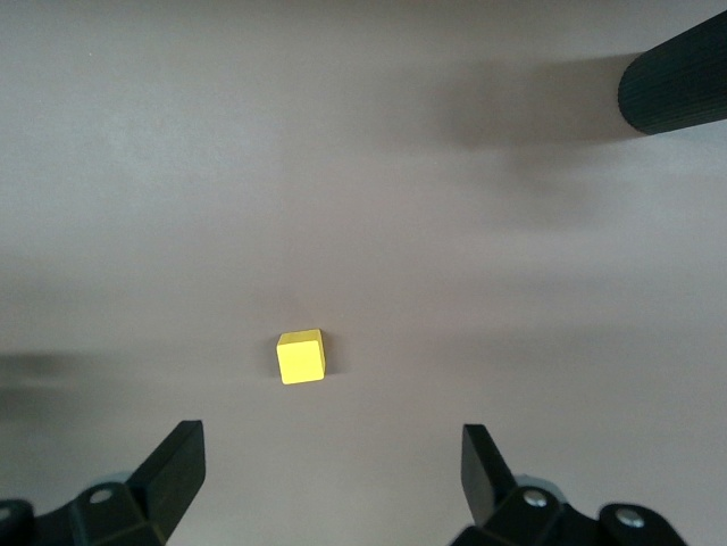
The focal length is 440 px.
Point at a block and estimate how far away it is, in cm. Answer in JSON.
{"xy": [301, 356], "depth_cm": 51.5}
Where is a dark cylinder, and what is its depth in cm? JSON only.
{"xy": [676, 80], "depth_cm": 41.1}
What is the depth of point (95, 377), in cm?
56.9
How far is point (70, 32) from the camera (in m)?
0.492
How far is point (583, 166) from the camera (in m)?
0.531
